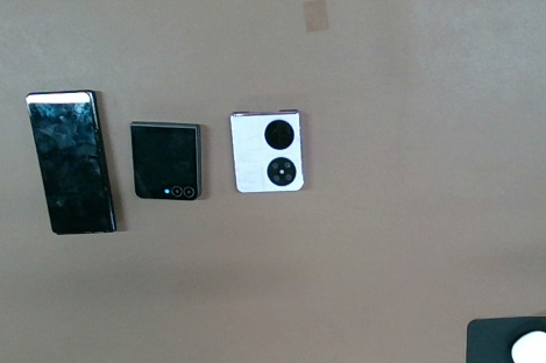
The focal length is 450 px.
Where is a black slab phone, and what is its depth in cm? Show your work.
Location: (64, 120)
Edge pixels: (59, 92), (82, 233)
Span in the image = √((82 - 59)² + (233 - 92)²) = 143 px
True span ≈ 15.6 cm
Depth = focal length × true span / span in the image = 450 × 15.6 / 143 = 49.1 cm
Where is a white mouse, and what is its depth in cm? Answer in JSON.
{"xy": [540, 361], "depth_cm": 55.1}
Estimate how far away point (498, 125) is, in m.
0.496
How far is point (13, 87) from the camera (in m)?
0.482
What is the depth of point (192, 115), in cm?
49.3
